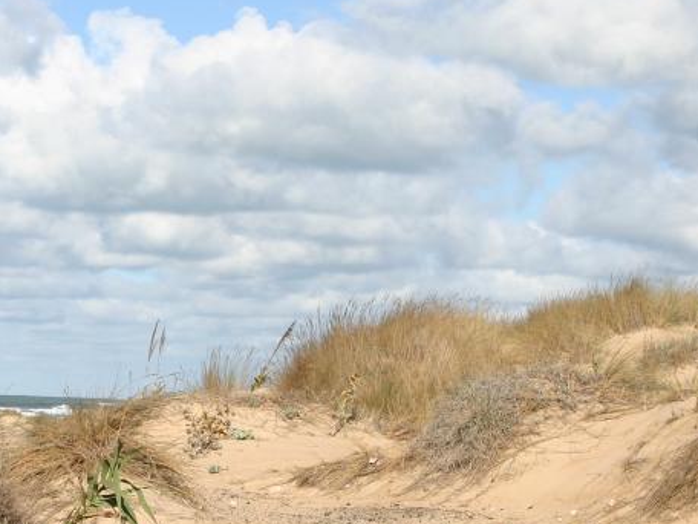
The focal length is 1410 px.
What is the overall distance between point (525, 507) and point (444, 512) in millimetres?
801

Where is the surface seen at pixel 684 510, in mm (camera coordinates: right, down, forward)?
(2904, 2161, 12410)

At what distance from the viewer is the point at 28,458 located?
11751 millimetres

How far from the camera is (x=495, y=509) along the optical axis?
46.7 ft

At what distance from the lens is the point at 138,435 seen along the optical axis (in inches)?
519

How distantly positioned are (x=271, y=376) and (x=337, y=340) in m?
1.18

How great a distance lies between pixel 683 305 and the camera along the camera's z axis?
18.9 m

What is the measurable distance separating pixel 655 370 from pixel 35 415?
7.18 metres

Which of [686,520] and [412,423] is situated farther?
[412,423]

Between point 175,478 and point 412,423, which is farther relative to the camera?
point 412,423

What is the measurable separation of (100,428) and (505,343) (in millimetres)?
8178

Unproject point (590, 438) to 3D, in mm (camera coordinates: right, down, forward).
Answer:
(2529, 1866, 15017)

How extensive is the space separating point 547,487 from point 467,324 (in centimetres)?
646

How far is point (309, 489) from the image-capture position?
1590 centimetres

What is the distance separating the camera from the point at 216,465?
16.6 m

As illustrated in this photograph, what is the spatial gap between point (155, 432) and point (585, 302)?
6461 millimetres

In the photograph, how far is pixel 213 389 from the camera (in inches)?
768

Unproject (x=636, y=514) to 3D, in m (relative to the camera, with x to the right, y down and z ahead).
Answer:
(2.55, 2.25, 12.72)

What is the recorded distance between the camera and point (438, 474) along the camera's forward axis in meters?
15.3

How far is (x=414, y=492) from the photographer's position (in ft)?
49.8
